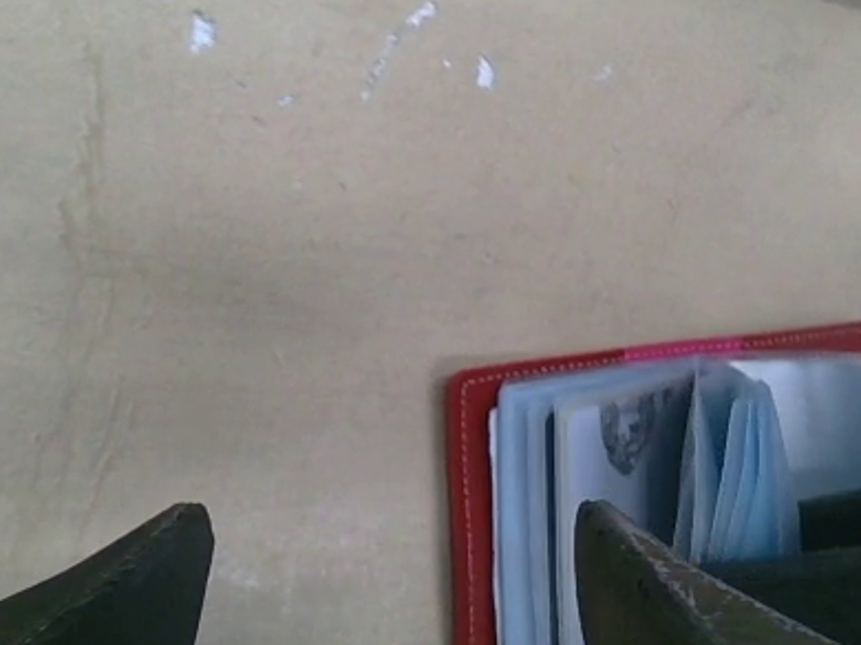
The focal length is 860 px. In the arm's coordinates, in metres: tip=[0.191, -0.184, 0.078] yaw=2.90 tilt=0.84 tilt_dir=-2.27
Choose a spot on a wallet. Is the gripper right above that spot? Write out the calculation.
Wallet: at (561, 381)
Going straight down, the gripper lands at: (279, 455)
Gap right in the image ≈ 0.075 m
Gap up in the image ≈ 0.016 m
Image right, in the arm's axes = (cos(yaw), sin(yaw)) = (cos(2.90), sin(2.90)) = (-0.971, 0.239)
Image up, in the arm's axes = (-sin(yaw), cos(yaw)) = (-0.239, -0.971)
Move = gap right × image right + gap up × image up = 0.075 × (-0.971, 0.239) + 0.016 × (-0.239, -0.971) = (-0.077, 0.002) m
New position = tip + move = (0.191, -0.184) + (-0.077, 0.002) = (0.114, -0.182) m
Length of the move = √((-0.077)² + 0.002²) = 0.077 m
Lined up (within 0.02 m)? 0.077 ≥ 0.02, so no
